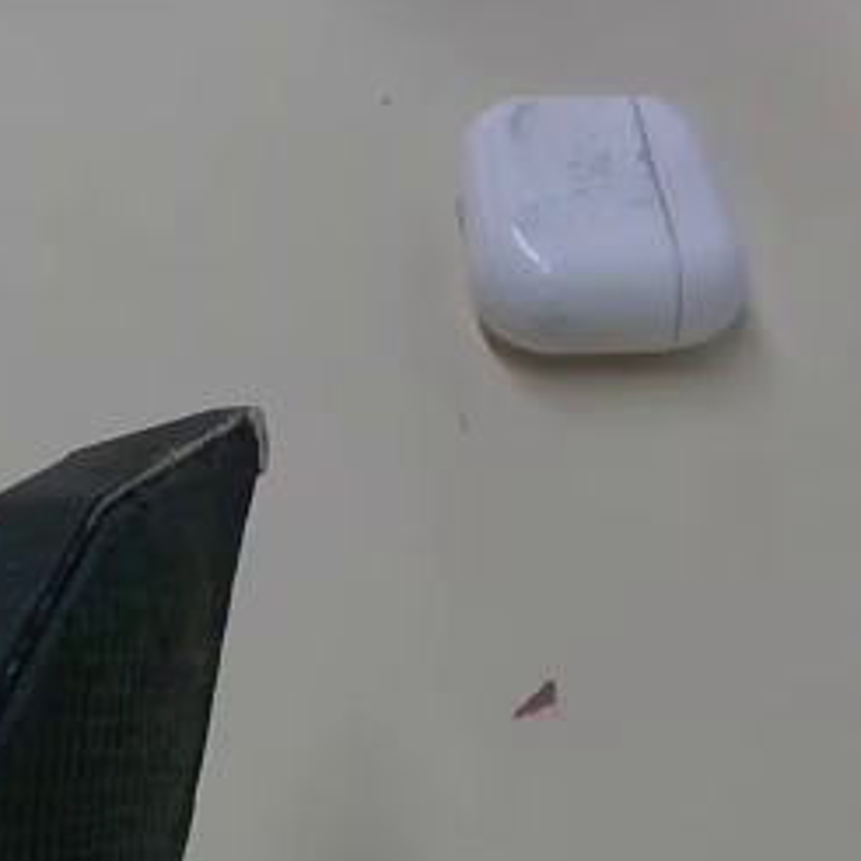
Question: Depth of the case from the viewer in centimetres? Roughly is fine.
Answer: 22

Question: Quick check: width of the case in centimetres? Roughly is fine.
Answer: 4

